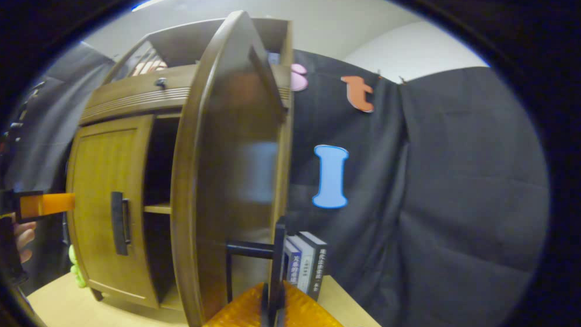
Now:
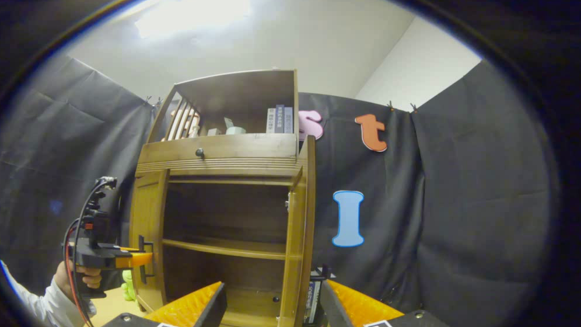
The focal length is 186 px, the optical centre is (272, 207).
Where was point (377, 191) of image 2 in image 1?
[362, 151]
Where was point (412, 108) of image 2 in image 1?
[401, 80]
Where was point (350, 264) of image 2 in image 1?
[333, 227]
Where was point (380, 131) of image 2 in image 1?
[367, 93]
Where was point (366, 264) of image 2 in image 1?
[349, 228]
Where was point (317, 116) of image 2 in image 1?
[301, 69]
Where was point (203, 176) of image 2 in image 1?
[161, 109]
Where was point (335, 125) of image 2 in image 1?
[320, 80]
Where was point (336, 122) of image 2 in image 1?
[321, 78]
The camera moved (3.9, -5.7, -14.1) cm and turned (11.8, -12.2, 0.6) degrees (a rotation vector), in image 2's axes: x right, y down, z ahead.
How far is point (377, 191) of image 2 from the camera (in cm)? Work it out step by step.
Same point in image 1: (362, 151)
Lens distortion: too large to triangulate
Estimated depth ≈ 86.1 cm
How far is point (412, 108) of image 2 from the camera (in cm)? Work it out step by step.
Same point in image 1: (401, 80)
Lens distortion: too large to triangulate
Estimated depth ≈ 90.3 cm
